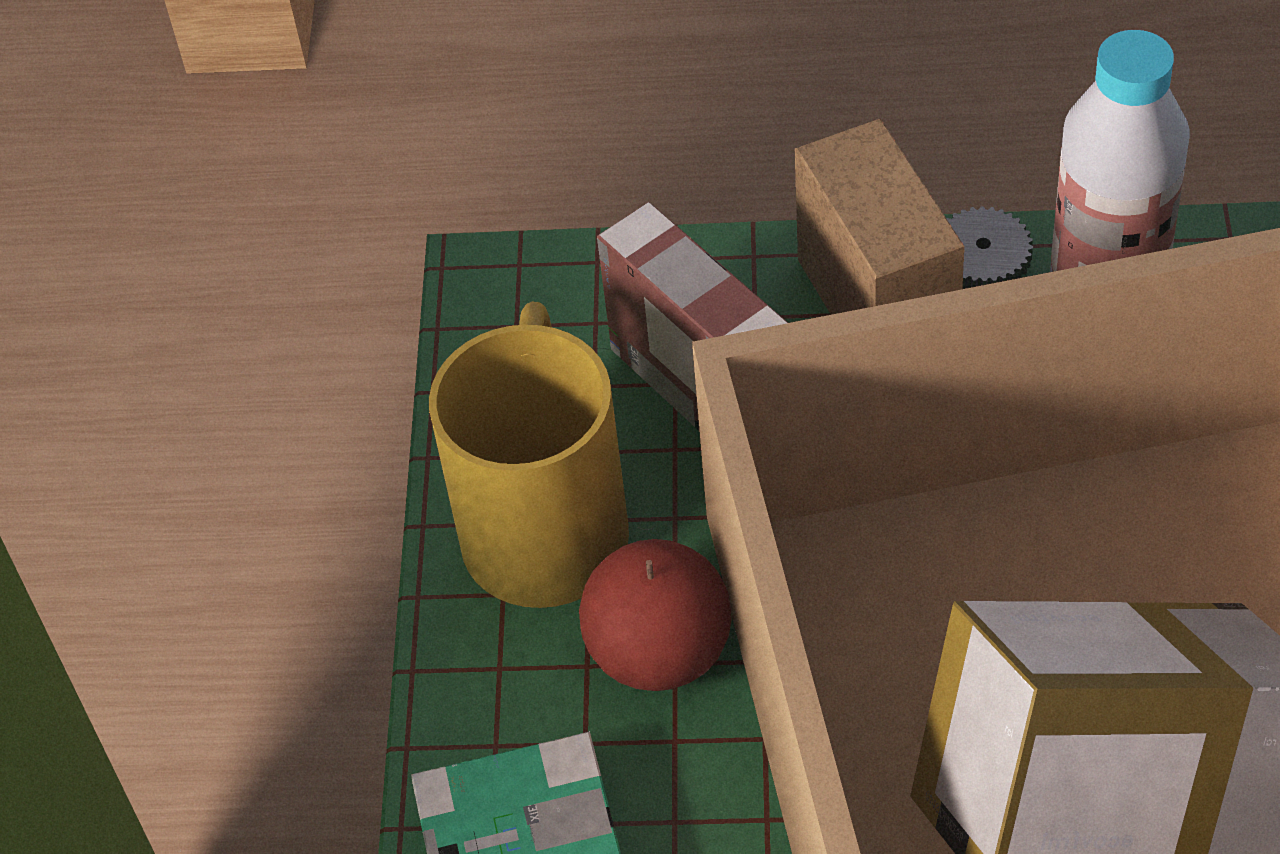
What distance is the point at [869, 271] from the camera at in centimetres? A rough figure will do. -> about 104 centimetres
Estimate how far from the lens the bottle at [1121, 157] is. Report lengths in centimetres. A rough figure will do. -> about 103 centimetres
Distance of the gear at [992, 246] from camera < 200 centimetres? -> yes
